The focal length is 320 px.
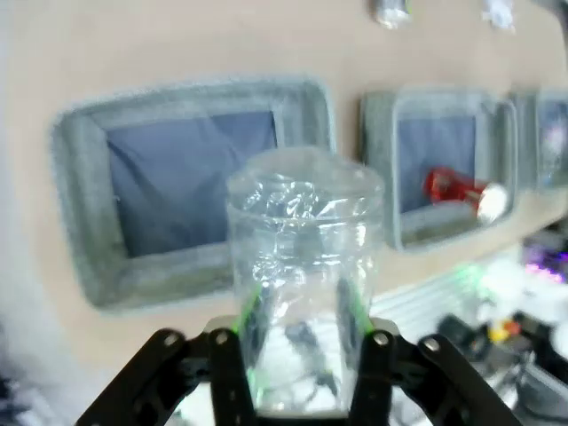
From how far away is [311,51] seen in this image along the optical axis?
37.8cm

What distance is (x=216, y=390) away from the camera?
0.267ft

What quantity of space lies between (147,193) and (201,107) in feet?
0.390

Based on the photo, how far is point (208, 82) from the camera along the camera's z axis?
27.9cm

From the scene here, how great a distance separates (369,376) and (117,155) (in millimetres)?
354

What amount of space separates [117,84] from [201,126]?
0.382 ft

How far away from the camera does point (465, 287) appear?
0.790 m

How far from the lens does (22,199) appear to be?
0.308 m

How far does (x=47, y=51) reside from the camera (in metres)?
0.275

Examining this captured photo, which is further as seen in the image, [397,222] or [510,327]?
[510,327]

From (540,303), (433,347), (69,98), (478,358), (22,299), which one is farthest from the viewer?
(22,299)

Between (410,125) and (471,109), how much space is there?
0.146m

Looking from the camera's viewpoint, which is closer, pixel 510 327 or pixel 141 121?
pixel 141 121

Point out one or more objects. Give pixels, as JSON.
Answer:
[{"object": "cup", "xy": [303, 240]}]

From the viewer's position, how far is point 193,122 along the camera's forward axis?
1.156 feet

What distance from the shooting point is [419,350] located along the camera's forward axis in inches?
3.92

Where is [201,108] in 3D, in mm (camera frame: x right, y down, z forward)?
(-101, -125, 348)

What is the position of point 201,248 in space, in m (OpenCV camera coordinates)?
(-0.109, 0.040, 0.393)
